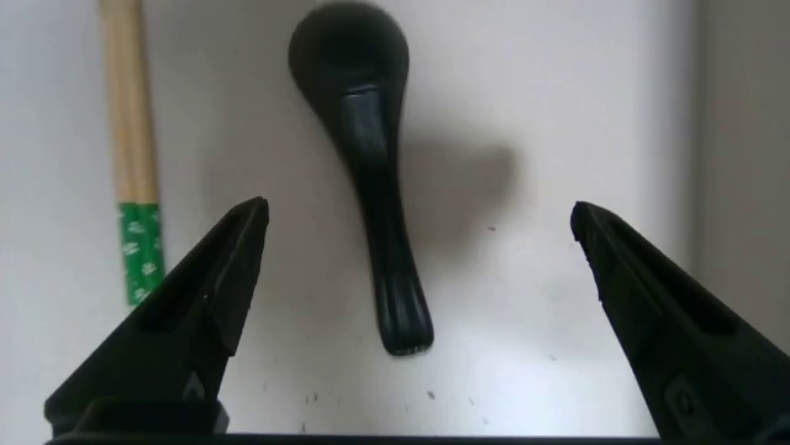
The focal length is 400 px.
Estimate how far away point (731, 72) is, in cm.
15.9
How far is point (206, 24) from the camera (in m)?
0.175
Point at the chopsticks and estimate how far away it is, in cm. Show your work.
Pixel: (130, 161)
Opposite edges: (112, 153), (154, 149)
Apparent size = sqrt((154 - 112)**2 + (153 - 149)**2) = 42 px
Actual size ~ 1.7 cm
Distance = focal length * actual size / apparent size = 400 * 1.7 / 42 = 16.2 cm
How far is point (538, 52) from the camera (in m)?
0.174
